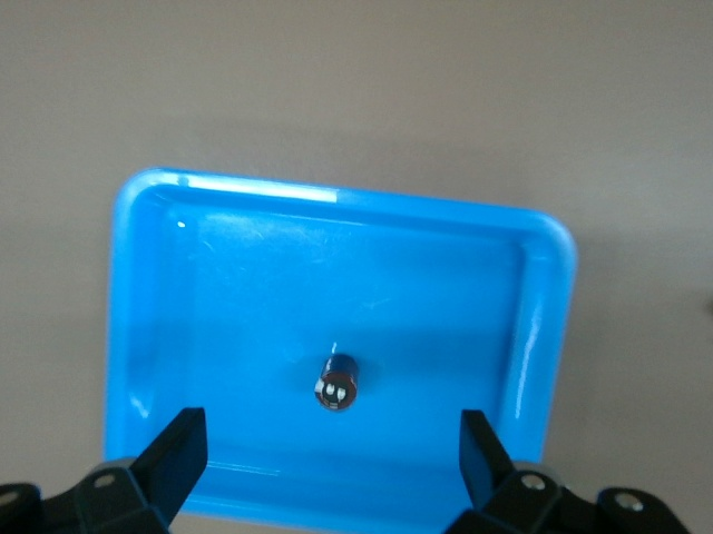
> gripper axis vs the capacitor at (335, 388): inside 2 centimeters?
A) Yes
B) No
B) No
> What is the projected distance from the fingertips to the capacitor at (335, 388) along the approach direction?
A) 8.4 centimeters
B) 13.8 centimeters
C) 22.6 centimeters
B) 13.8 centimeters
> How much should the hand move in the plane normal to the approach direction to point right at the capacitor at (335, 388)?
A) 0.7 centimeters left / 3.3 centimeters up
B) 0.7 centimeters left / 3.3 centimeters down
B) 0.7 centimeters left / 3.3 centimeters down
